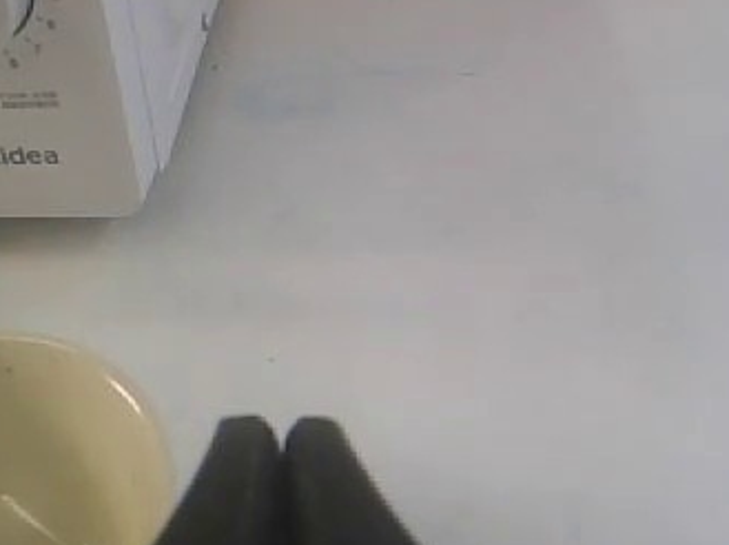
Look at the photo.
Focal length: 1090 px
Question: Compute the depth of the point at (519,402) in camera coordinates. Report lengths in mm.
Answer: 334 mm

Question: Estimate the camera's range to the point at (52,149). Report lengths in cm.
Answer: 36.0 cm

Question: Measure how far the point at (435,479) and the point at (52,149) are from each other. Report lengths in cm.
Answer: 16.6 cm

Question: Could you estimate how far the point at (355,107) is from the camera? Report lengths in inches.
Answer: 18.2 in

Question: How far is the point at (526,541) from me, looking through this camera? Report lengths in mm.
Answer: 297 mm

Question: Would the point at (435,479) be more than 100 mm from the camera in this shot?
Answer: yes

